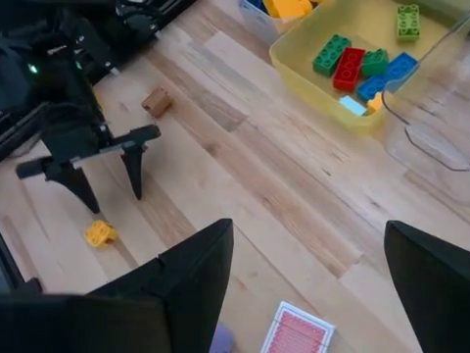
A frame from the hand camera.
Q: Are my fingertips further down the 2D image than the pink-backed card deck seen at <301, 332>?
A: No.
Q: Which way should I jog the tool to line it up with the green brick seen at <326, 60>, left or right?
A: Right.
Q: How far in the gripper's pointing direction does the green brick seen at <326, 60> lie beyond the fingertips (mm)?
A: 421 millimetres.
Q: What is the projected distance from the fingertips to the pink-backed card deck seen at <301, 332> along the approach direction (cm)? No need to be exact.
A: 18 centimetres.
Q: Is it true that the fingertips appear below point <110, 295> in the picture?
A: No.
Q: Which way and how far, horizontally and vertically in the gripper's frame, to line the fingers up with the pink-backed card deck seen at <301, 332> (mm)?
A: Right by 13 millimetres / down by 240 millimetres.
